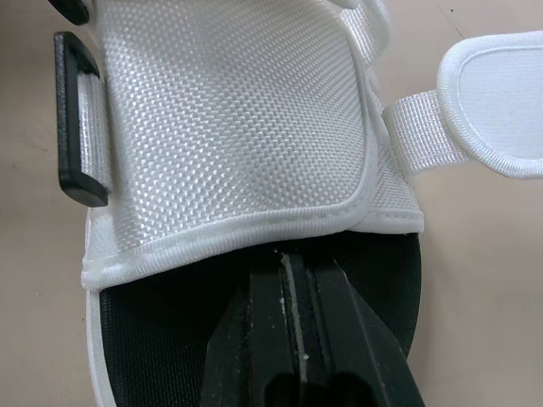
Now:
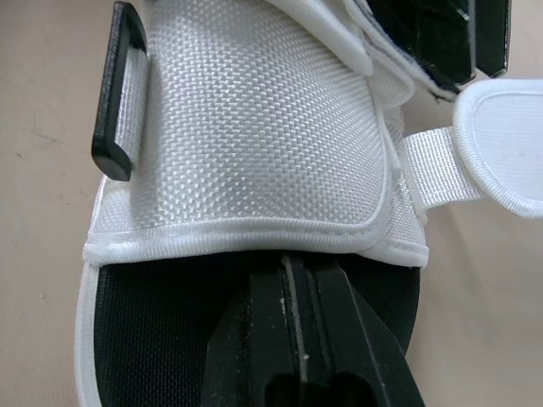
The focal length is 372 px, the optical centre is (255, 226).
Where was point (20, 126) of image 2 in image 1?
[13, 140]
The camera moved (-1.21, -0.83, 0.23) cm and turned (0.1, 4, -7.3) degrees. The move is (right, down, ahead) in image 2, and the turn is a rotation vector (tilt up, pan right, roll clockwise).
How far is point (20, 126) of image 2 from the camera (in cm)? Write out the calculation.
Match in image 1: (13, 140)
Lens distortion: small
Corrected for the turn = (13, 140) rotated by (-0.1, -4, 7.3) degrees = (-12, 103)
Disparity in x = -12 − 20 = -32 px
Pixels from centre = -12 − 255 = -267 px
Depth = (focal length × move right − pixels from centre × move ahead) ÷ disparity = (372 × (-1.21) − (-267) × 0.23) ÷ (-32) = (-450.12 − (-61.41)) ÷ (-32) = -388.71 ÷ (-32) = 12.1 cm
